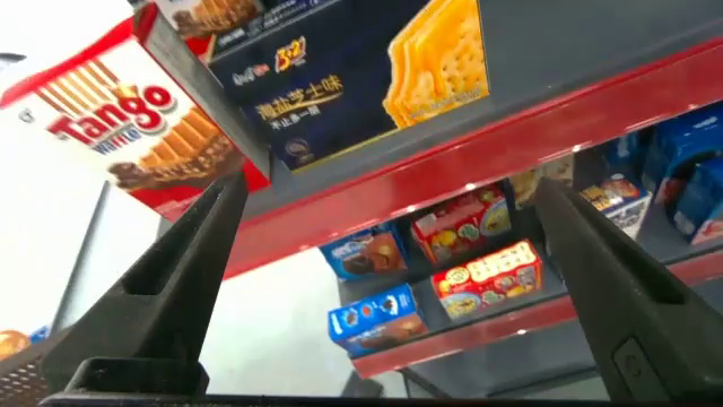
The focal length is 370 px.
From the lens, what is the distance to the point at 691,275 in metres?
0.530

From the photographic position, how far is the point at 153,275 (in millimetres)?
86

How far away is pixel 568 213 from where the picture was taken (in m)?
0.104

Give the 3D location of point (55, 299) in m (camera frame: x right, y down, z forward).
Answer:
(-1.334, 0.384, 1.604)

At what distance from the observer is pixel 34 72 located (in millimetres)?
206

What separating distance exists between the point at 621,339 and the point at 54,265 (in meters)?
2.138

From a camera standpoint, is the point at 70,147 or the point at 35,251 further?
the point at 35,251

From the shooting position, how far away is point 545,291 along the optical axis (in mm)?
552

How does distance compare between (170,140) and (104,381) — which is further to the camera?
(170,140)

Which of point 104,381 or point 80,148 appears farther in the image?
point 80,148

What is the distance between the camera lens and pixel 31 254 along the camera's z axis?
5.189 ft

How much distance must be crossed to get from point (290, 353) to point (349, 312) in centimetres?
78.2

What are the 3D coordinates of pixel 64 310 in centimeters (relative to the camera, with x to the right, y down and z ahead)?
(-130.7, 43.7, 161.9)

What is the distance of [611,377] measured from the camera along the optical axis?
0.087 meters

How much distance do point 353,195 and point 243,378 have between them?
120.6 centimetres

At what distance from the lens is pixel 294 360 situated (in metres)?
1.228

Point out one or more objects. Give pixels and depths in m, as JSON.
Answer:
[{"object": "red-and-white wafer box", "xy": [124, 124], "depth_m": 0.231}, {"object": "dark blue cracker box", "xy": [338, 78], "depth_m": 0.232}, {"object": "shelf", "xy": [453, 171], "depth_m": 0.266}]

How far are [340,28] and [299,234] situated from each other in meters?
0.153
